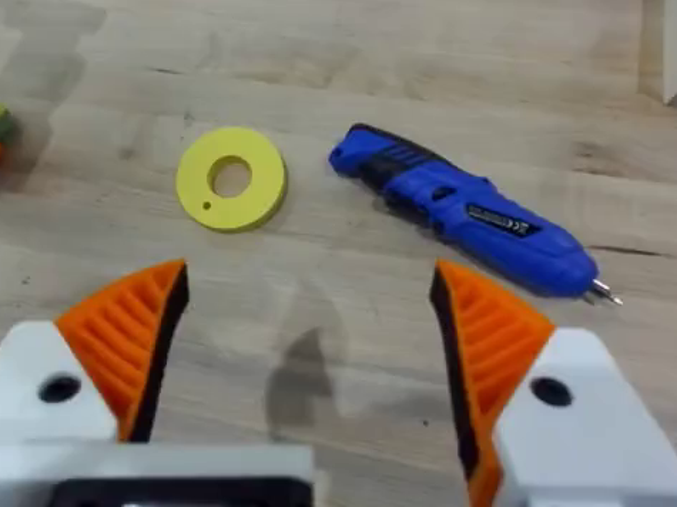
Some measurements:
Measured across, the screwdriver comes to 49 millimeters.
From one end to the other, the screwdriver is roughly 238 millimeters.
The screwdriver has a depth from the camera of 371 millimeters.
